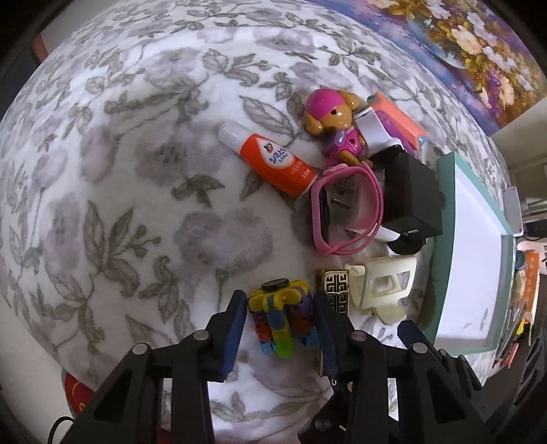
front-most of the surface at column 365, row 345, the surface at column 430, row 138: the surface at column 365, row 345
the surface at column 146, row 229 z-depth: 12.3 cm
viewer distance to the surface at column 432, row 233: 11.7 cm
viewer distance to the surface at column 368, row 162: 13.9 cm
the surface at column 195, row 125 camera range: 13.6 cm
